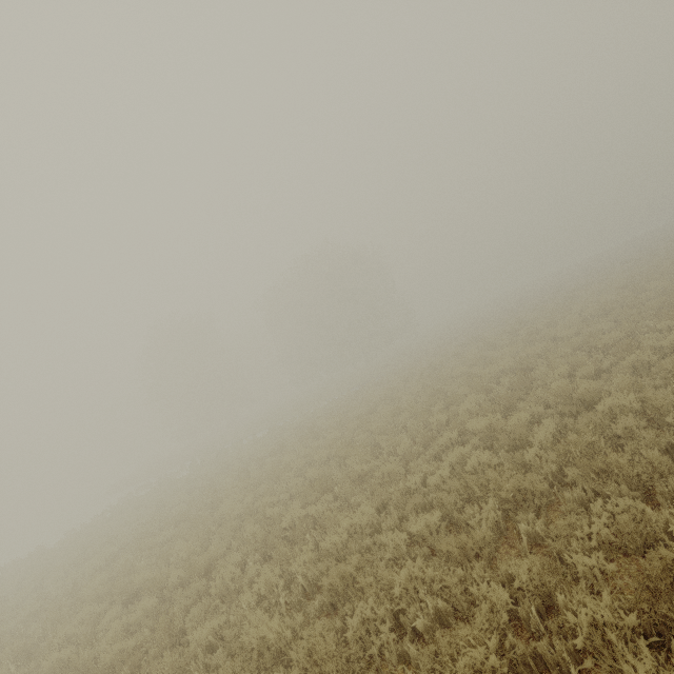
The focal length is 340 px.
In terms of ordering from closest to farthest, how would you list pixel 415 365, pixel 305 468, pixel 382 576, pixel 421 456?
pixel 382 576 < pixel 421 456 < pixel 305 468 < pixel 415 365

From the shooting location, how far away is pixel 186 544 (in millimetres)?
9344

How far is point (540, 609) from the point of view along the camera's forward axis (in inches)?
148

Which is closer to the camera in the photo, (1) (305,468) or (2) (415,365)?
(1) (305,468)

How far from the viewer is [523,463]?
659 centimetres

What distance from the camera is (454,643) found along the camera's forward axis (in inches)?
134

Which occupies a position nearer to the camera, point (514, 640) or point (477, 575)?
point (514, 640)

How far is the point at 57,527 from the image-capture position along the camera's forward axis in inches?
1361

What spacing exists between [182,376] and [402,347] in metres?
32.0

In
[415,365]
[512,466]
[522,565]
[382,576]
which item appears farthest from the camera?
[415,365]

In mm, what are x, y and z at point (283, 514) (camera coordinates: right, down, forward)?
(-1277, 4262, 8094)

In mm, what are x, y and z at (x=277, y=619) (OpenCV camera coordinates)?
(-843, 4005, 4773)

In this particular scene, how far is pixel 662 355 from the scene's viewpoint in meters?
8.20

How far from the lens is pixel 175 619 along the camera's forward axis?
250 inches

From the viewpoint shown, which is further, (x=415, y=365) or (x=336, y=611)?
(x=415, y=365)

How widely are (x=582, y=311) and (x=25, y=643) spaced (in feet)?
76.7

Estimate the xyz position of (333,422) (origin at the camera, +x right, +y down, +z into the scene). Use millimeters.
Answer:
(-190, 4417, 17344)

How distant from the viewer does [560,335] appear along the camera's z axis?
537 inches

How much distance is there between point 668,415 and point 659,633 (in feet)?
13.7

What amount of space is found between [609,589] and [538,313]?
858 inches
